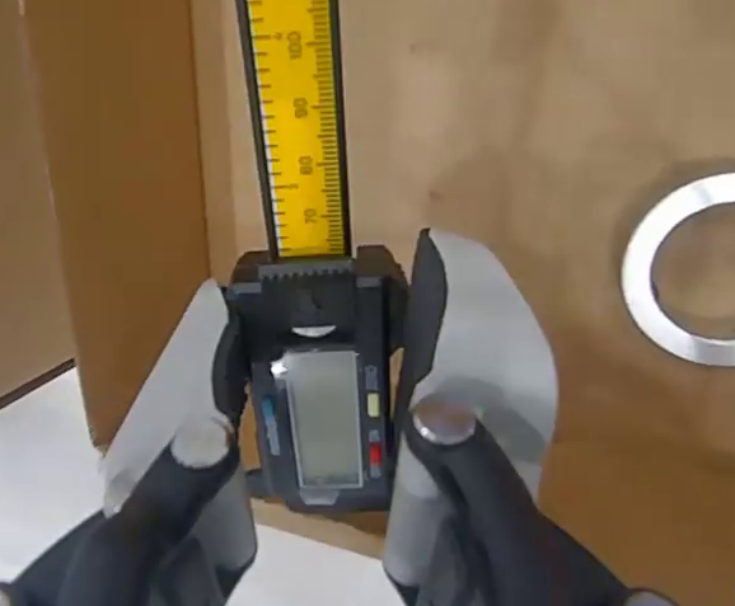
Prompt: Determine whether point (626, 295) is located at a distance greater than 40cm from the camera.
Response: no

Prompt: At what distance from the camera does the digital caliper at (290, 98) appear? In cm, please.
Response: 10.0

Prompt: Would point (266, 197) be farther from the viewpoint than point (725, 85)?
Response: no

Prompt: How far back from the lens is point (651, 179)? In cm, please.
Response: 16.5

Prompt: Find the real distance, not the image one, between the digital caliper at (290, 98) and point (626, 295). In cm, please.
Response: 10.7

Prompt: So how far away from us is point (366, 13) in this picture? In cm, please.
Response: 17.4

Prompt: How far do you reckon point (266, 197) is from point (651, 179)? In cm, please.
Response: 11.0

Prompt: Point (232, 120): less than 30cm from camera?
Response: yes

